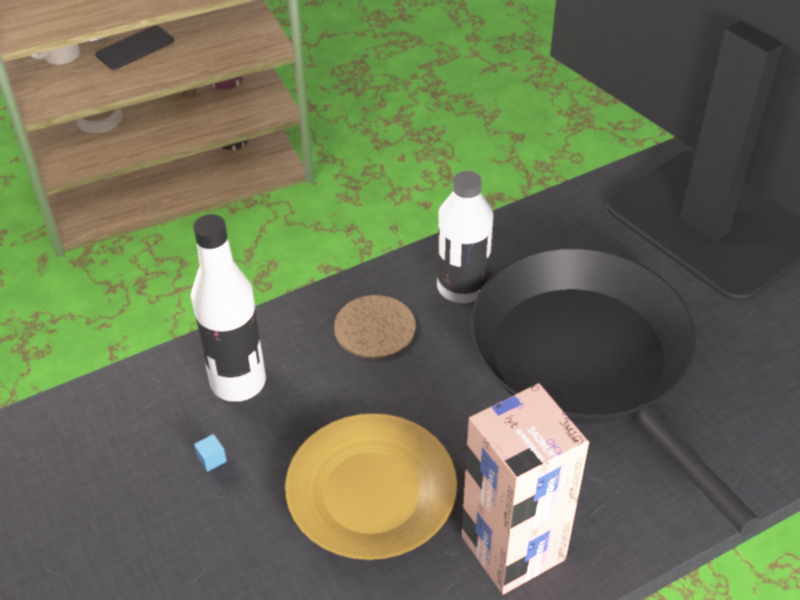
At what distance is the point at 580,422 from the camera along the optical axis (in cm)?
117.0

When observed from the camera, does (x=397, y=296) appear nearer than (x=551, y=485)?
No

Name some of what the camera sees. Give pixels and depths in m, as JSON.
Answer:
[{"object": "bottle", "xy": [464, 240], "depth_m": 1.223}, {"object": "box", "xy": [521, 486], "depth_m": 0.922}]

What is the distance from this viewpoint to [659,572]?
41.96 inches

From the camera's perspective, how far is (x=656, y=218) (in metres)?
1.374

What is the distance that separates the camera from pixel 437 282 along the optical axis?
131.2 centimetres

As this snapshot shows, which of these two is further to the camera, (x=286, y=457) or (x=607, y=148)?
(x=607, y=148)

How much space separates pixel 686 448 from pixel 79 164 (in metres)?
1.585

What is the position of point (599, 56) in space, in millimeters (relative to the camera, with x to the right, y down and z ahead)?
(245, -299, 1389)

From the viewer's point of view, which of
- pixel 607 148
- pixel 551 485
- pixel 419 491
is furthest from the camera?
pixel 607 148

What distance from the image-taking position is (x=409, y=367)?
1235 mm

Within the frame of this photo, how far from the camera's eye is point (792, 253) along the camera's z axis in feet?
4.371

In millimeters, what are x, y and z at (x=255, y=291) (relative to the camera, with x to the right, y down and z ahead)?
(-294, -17, 2304)

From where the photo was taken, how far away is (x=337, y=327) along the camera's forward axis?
1269 mm

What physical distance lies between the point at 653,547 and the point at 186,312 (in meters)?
1.376

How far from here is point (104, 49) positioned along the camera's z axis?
2.284m

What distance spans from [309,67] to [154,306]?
0.840m

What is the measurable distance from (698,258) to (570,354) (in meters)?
0.215
